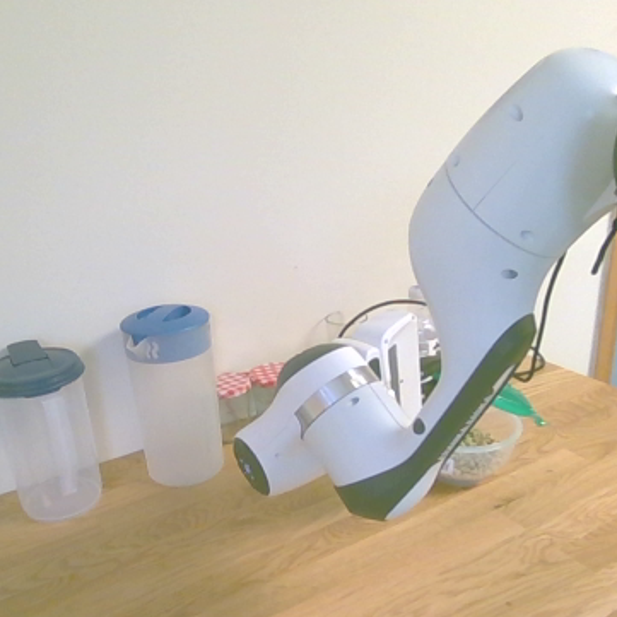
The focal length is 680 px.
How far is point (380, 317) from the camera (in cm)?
78.6
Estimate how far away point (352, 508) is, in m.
0.64
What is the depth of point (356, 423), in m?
0.62
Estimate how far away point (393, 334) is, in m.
0.77
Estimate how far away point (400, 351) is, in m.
0.79
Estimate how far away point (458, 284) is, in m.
0.49
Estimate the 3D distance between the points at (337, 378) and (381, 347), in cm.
13.8
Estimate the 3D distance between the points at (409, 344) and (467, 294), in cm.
30.8
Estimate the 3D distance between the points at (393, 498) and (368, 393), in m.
0.10
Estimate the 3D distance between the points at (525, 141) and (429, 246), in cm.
9.7
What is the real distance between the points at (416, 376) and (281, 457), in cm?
24.4
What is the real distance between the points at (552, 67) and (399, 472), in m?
0.33
